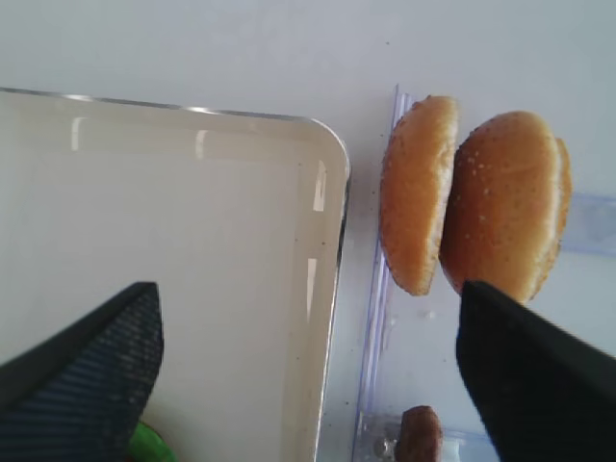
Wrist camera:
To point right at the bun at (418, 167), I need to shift 4.3 centimetres to the right and 1.8 centimetres up.
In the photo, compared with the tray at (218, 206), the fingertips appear lower.
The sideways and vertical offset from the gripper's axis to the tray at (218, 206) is 5.5 centimetres to the left and 3.3 centimetres down.
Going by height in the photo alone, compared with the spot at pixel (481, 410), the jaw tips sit higher.
